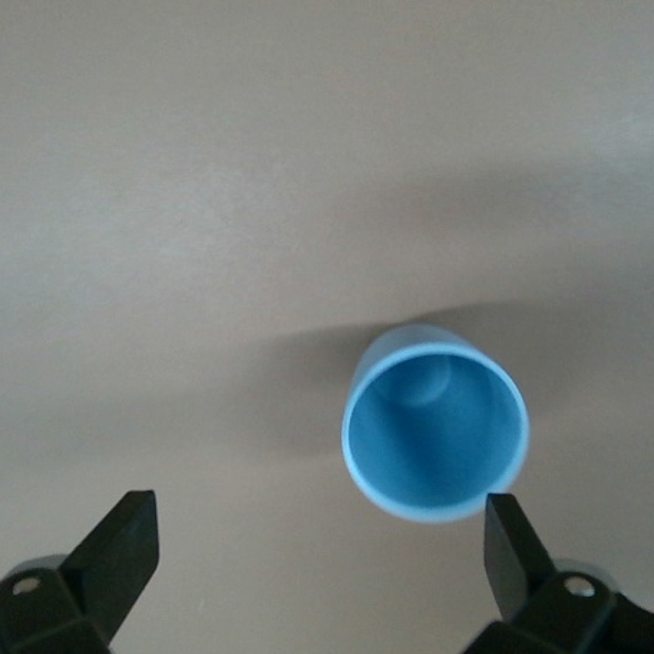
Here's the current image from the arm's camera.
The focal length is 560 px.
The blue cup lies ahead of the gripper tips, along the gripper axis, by 142 millimeters.
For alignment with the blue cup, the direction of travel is right.
